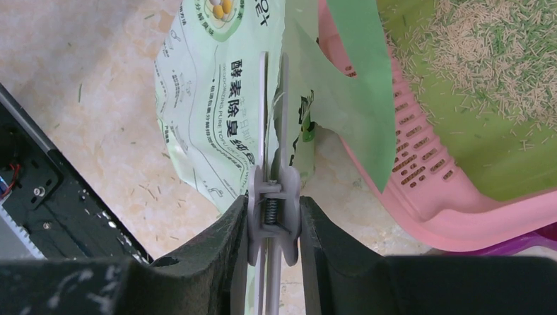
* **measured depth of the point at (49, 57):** 45.0 cm
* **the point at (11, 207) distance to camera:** 45.6 cm
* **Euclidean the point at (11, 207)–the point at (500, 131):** 65.9 cm
